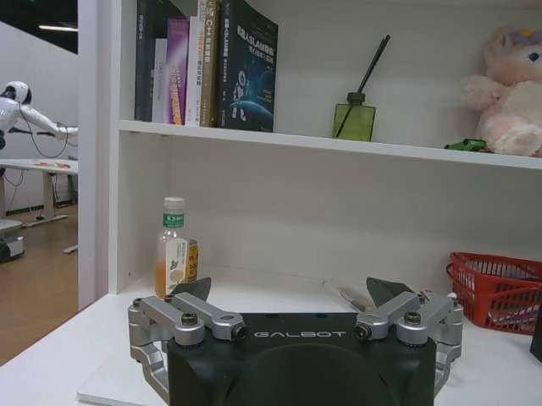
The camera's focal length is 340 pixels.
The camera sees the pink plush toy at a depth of 63 cm.
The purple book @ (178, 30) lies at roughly 61 cm from the camera.
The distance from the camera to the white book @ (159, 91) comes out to 65 cm.
